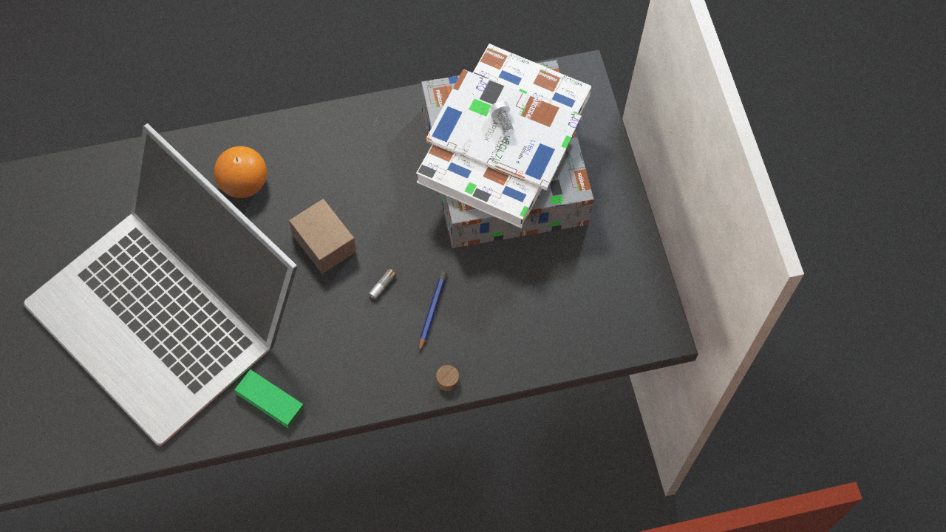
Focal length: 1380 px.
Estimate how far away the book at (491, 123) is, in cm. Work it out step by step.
True span ≈ 19.3 cm
Opposite edges: (444, 104), (564, 153)
Span in pixels = √((564 - 444)² + (153 - 104)²) = 130 px
Distance = focal length × true span / span in pixels = 1380 × 19.3 / 130 = 204.9 cm
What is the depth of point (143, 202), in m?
2.042
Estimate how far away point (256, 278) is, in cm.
192.9
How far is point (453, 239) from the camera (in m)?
2.054
